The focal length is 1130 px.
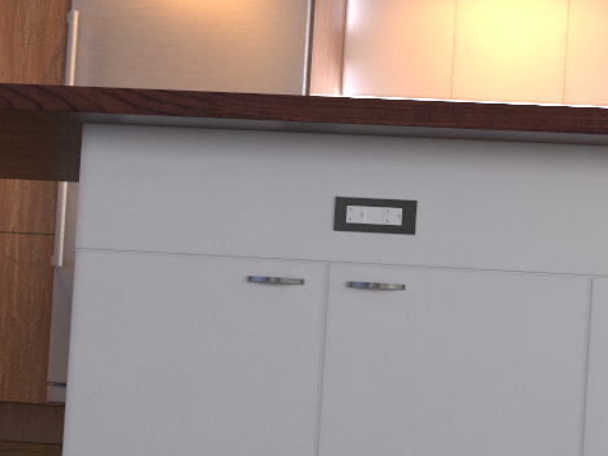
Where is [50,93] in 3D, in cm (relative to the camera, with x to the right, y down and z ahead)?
(-48, -25, 229)

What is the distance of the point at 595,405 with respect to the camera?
2.10m

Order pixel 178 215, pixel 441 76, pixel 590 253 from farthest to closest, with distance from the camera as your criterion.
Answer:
1. pixel 441 76
2. pixel 178 215
3. pixel 590 253

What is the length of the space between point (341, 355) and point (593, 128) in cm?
66

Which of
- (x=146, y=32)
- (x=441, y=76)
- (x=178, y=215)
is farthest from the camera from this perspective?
(x=441, y=76)

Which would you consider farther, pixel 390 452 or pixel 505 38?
pixel 505 38

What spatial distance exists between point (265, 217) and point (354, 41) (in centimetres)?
288

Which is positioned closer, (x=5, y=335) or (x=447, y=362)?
(x=447, y=362)

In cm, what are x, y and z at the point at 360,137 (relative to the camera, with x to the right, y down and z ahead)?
(11, -18, 226)

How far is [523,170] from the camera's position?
2177mm

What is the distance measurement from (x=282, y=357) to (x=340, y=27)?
295 cm

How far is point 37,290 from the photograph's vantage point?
4677 mm

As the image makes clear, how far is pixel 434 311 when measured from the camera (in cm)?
219

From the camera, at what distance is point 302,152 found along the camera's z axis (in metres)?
2.28

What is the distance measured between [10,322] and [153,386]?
2.53m

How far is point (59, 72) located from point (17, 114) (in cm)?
245

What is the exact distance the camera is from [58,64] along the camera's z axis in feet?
15.6

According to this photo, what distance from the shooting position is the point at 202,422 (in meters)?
2.28

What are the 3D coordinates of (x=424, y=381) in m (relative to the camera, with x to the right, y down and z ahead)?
(0.23, 0.30, 2.18)

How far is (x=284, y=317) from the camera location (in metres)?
2.26

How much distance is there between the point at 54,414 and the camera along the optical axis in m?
4.67

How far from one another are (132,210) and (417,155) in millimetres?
583
